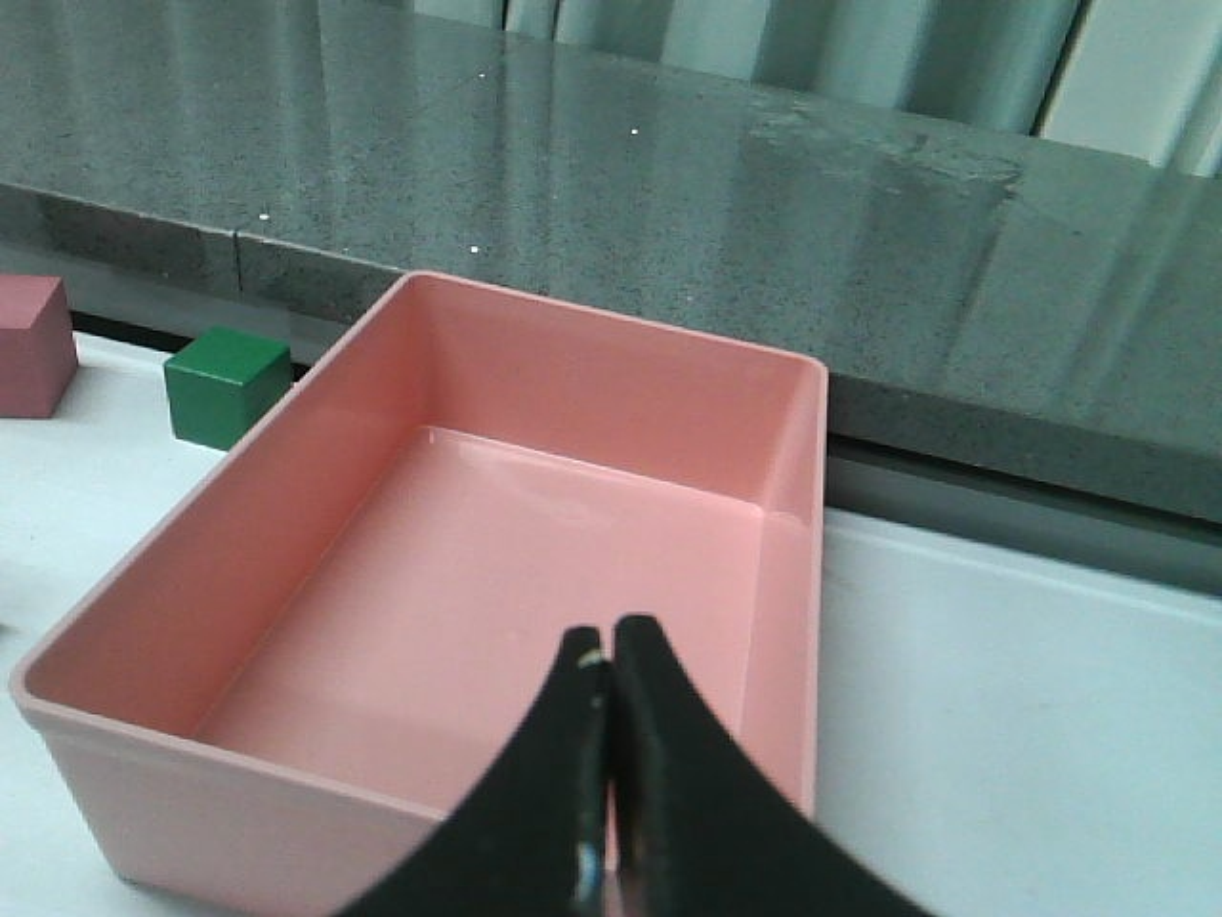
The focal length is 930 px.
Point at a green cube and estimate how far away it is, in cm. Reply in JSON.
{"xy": [226, 377], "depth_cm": 51.4}
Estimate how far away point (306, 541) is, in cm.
44.6
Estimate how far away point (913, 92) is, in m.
0.994
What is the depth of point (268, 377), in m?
0.536
